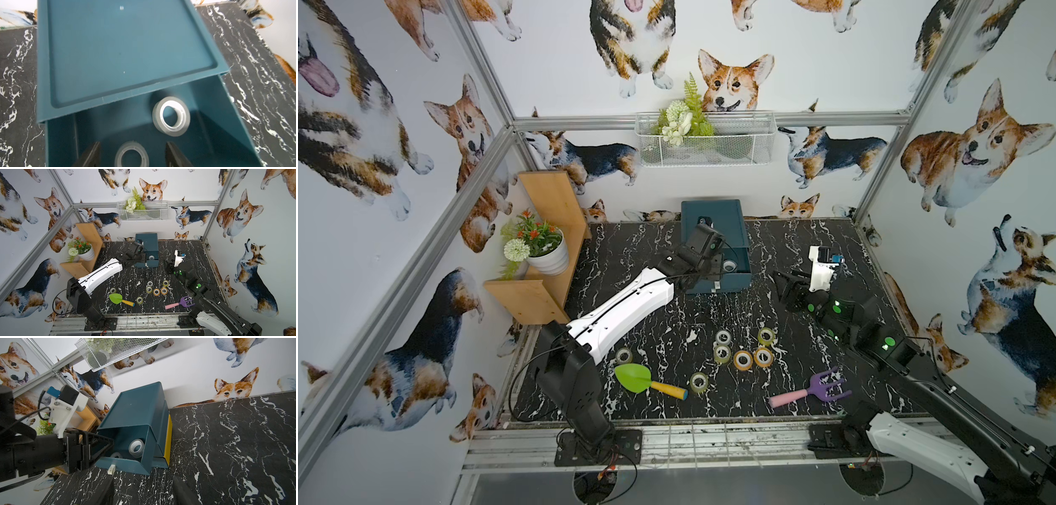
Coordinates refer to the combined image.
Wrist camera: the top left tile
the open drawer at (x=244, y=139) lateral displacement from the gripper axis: Right by 11.1 cm.
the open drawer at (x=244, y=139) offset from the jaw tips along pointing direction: 1.8 cm.
